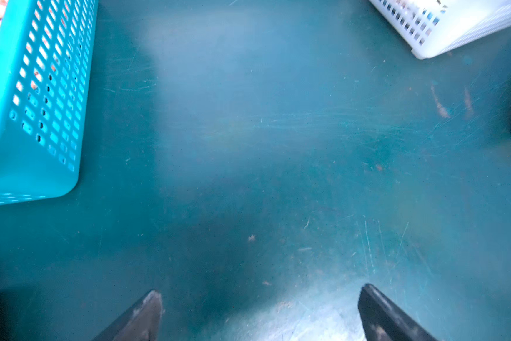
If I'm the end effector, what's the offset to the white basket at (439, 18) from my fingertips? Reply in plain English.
I'd say 22.1 centimeters right, 14.3 centimeters up and 23.0 centimeters forward.

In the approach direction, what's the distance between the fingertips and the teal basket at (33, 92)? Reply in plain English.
Around 9.1 centimeters forward.

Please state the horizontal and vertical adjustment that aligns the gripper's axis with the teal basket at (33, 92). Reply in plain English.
It needs 15.6 centimeters left and 7.7 centimeters up.

